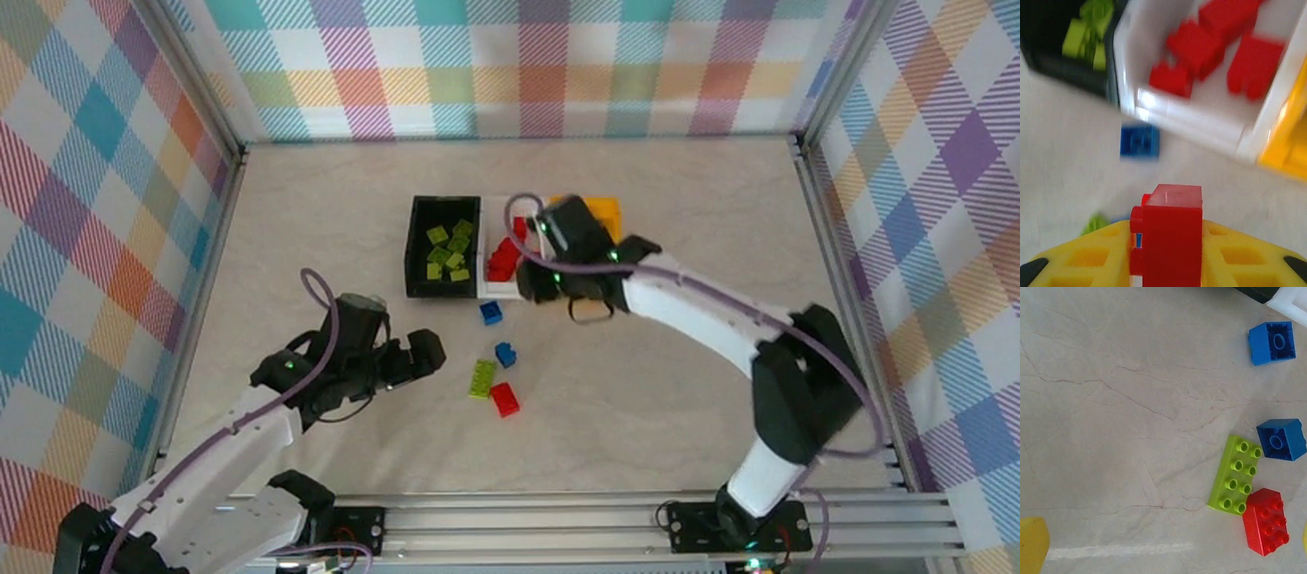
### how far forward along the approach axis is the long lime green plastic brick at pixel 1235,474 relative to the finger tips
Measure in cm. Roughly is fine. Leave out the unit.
11

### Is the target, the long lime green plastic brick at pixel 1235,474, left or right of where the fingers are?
right

